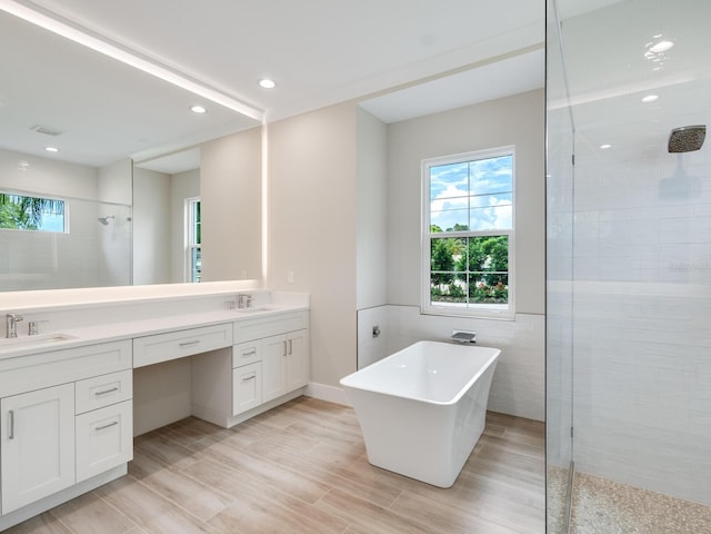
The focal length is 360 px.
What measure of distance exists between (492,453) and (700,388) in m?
1.19

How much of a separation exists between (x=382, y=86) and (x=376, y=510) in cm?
302

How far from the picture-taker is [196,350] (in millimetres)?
2486

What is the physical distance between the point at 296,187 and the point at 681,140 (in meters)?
2.83

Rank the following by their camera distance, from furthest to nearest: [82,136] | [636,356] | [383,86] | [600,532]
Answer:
[383,86] → [82,136] → [636,356] → [600,532]

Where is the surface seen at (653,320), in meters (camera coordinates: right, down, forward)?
(1.66, 0.30, 2.01)

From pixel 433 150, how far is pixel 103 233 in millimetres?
2803

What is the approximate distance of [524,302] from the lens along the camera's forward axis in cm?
298

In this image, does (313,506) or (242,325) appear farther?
(242,325)

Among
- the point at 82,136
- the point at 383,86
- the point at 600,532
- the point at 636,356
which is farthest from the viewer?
the point at 383,86

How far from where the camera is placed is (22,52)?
83.7 inches

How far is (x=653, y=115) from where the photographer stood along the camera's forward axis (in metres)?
2.01

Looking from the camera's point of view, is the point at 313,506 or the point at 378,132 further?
the point at 378,132

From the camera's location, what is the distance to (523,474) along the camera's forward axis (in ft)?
7.04

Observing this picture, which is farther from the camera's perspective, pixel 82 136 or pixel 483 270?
pixel 483 270

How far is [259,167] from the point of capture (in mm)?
3678

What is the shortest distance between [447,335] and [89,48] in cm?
342

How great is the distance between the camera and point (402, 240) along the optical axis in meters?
3.61

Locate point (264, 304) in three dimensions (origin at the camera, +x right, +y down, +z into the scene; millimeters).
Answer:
(-902, 371, 3596)

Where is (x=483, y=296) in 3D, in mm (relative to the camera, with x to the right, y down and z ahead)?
(1147, 263, 3229)

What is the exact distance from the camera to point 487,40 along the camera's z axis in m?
2.55

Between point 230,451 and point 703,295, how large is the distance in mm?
2921

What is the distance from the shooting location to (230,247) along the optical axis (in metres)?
3.47
